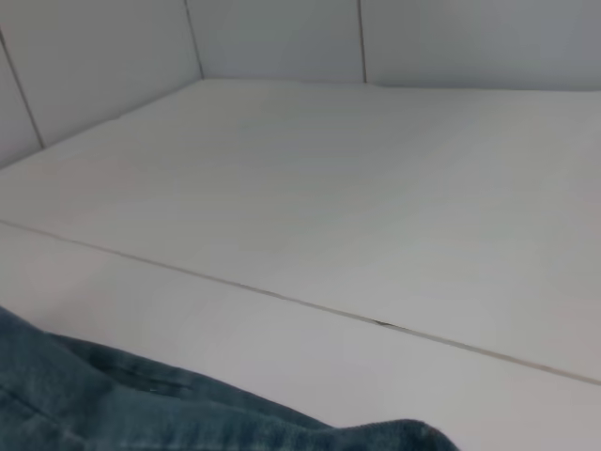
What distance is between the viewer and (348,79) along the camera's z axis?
1.02 meters

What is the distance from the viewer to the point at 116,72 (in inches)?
40.24

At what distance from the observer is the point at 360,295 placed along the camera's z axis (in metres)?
0.48

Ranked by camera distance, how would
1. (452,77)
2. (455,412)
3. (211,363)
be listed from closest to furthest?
(455,412)
(211,363)
(452,77)

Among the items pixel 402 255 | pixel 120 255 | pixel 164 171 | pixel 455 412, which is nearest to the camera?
pixel 455 412

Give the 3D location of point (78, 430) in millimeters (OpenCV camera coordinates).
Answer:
(-150, 134, 377)

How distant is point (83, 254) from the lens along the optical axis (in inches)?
24.33

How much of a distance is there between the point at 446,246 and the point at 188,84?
80.8 cm

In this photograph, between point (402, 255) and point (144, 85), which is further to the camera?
point (144, 85)

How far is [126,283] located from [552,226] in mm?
405

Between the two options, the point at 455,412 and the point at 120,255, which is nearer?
the point at 455,412

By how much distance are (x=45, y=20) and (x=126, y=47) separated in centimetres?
15.8

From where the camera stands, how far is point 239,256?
562 mm

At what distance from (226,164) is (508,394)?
1.727 feet

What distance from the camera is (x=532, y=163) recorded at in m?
0.65

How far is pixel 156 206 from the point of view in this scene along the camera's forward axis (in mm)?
702

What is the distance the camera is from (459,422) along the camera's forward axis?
1.142 ft

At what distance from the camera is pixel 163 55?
1.10m

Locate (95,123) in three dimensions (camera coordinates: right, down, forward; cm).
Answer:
(-37.3, -18.3, 101.2)

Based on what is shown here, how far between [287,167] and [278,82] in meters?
0.43

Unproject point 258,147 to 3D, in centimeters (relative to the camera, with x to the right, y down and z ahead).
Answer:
(-7.0, -11.7, 83.3)

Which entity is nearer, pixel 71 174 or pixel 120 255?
pixel 120 255

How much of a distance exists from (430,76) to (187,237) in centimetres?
53.4
